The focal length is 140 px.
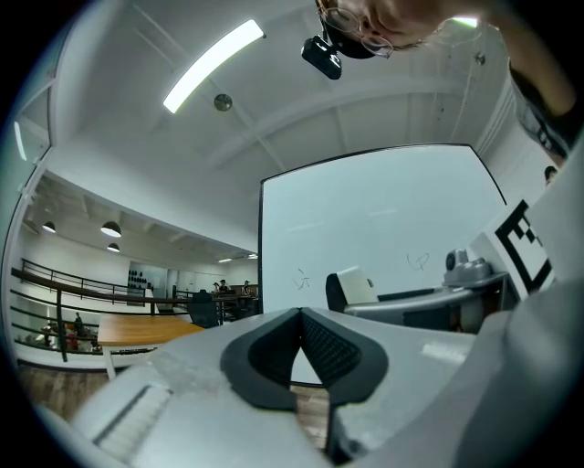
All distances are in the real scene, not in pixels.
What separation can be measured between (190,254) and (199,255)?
0.987ft

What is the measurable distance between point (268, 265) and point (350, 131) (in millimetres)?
2831

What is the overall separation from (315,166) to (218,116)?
226.1cm

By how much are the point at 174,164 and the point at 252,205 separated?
2.127 meters

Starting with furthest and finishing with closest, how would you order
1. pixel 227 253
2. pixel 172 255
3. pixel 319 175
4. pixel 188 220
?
1. pixel 227 253
2. pixel 172 255
3. pixel 188 220
4. pixel 319 175

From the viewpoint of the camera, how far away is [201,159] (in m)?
2.179

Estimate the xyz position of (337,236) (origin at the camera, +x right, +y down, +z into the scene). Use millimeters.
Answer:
(151, 1, 462)

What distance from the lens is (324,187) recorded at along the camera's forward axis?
1.764 ft

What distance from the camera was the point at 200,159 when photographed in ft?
7.074

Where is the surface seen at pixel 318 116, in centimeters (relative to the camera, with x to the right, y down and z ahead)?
(42.9, -201.4, 187.6)

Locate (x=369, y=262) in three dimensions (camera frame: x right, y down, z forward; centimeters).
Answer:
(23.8, 8.5, 39.9)

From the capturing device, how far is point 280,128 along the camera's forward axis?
2.050m

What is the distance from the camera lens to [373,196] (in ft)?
1.484

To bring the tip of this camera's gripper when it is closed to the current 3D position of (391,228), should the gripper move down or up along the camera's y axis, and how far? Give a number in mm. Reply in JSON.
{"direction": "up", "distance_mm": 79}

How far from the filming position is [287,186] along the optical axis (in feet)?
1.987

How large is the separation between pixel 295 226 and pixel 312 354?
46.7cm

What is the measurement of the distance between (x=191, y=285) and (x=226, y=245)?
2105 millimetres

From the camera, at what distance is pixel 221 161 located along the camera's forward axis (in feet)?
7.561

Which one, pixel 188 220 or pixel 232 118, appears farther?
pixel 188 220

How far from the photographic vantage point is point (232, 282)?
3.942 meters

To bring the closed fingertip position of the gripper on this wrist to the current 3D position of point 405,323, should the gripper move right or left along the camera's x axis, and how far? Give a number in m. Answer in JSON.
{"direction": "right", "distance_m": 0.065}

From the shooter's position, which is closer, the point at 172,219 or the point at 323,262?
the point at 323,262

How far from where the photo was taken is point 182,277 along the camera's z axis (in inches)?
133.45

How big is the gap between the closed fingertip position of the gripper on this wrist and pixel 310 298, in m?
0.359

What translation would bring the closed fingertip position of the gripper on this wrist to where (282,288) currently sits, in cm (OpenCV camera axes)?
(-4.8, 13.5, 36.5)

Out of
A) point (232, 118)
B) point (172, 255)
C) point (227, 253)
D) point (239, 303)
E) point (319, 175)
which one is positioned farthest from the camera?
point (227, 253)

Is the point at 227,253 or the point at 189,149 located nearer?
the point at 189,149
